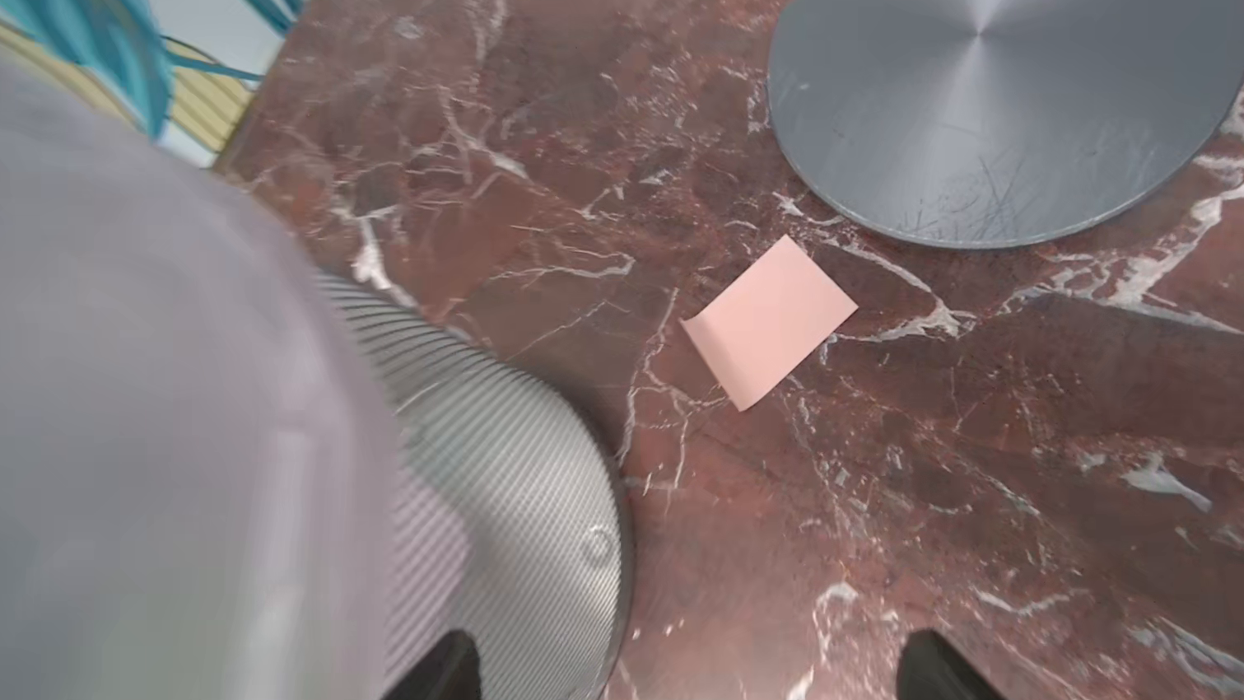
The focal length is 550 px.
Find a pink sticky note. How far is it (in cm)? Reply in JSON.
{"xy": [785, 306], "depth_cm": 26.7}
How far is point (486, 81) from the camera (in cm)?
37.8
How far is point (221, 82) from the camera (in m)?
0.497
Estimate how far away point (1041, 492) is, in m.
0.214
